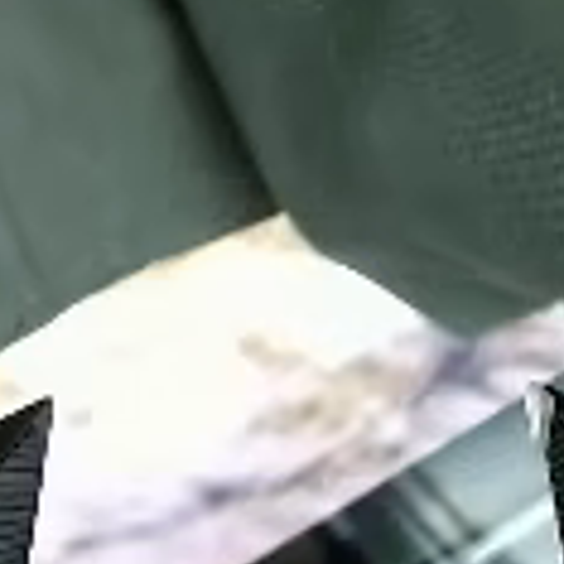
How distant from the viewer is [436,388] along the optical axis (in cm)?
32.7

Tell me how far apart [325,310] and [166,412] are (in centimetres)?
4.7

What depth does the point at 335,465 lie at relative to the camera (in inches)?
12.73

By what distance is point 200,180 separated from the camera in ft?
0.827

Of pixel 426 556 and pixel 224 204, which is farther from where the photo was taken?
pixel 426 556

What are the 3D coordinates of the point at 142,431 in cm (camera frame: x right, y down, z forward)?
(-3.4, 3.7, 28.5)

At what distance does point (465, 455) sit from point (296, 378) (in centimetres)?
7.5

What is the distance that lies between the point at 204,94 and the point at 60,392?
7.8 cm

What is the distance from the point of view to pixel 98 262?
0.821 ft

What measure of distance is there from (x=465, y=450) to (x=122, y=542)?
10.8cm

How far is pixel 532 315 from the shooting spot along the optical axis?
1.082ft

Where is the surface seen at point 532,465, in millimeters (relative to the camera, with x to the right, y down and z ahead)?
(79, 58, 365)

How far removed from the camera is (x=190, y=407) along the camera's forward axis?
11.34 inches

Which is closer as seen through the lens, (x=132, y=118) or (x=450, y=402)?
(x=132, y=118)

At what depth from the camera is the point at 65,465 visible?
10.93 inches

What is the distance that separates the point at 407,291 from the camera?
30.1 cm

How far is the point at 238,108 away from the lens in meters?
0.245

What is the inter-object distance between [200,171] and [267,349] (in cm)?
5.9

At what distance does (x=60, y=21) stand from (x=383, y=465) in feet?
0.554

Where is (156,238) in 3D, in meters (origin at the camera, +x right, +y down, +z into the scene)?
(-0.027, -0.010, 0.254)

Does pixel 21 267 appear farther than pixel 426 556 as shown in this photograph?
No
